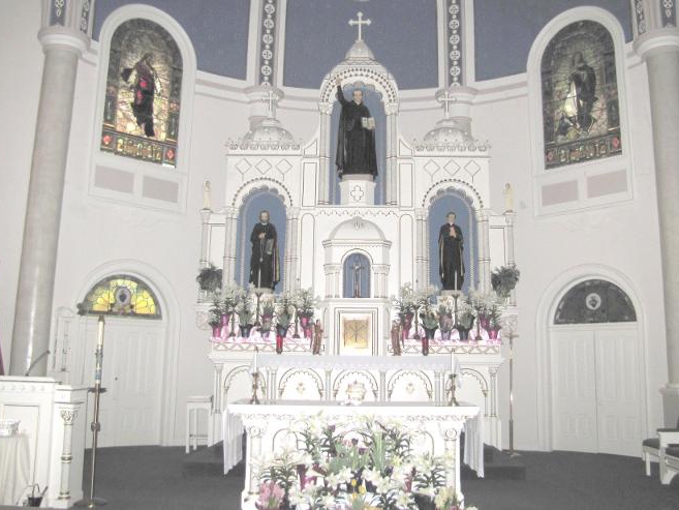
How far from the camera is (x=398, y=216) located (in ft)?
40.5

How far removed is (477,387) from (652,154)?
16.6 feet

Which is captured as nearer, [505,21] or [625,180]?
[625,180]

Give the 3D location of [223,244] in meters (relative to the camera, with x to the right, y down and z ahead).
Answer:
(-2.17, -0.19, 12.57)

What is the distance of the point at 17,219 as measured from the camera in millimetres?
11145

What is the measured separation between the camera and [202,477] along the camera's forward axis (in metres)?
8.70

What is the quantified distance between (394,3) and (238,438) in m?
10.6

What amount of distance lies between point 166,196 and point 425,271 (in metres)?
5.17

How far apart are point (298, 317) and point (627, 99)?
7173mm

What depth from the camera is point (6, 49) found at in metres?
11.6

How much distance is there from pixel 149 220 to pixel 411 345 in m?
5.44

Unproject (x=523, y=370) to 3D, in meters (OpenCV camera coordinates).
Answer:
(3.46, 2.17, 12.47)

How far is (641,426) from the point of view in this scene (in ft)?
36.5

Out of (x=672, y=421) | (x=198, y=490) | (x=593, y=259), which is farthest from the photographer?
(x=593, y=259)

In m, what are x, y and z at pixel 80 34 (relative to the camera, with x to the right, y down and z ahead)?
(-4.45, -3.78, 11.56)

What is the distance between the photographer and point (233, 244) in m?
12.6

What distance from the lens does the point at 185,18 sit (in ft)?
46.1

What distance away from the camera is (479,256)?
12.6m

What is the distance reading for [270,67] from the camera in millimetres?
14516

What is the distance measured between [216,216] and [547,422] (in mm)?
7188

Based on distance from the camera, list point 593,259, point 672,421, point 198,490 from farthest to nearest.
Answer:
point 593,259, point 672,421, point 198,490

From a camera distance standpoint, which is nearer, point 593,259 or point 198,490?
point 198,490

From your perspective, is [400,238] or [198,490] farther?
[400,238]
